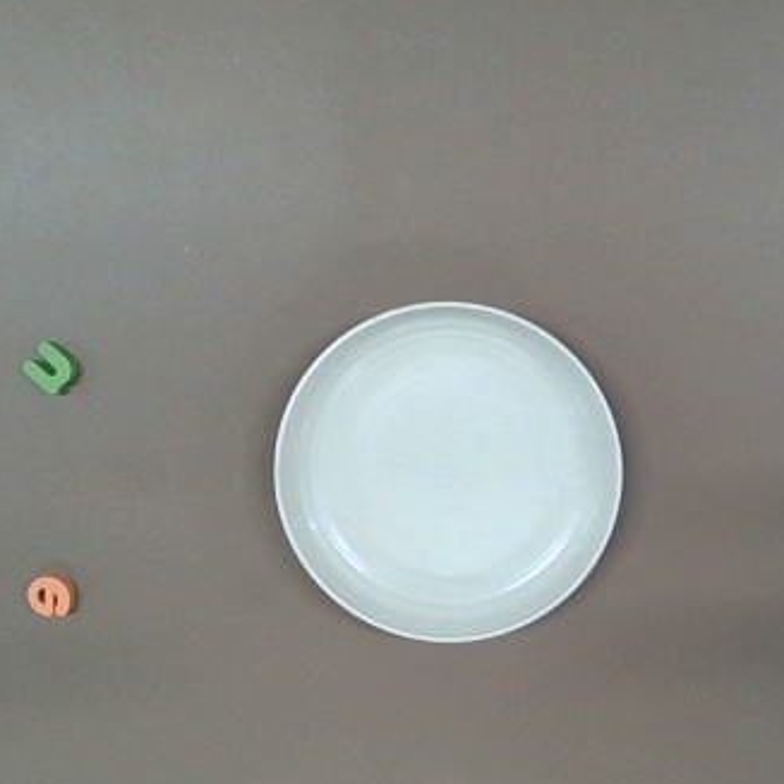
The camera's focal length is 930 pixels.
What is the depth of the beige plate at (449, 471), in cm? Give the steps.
Actual size ≈ 20.0 cm
Opposite edges: (274, 472), (624, 472)
Size in the image = 624 - 274 = 350 px
Depth = focal length × actual size / size in the image = 930 × 20.0 / 350 = 53.1 cm
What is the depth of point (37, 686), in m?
0.582
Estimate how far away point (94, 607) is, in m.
0.571
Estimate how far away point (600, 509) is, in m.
0.543
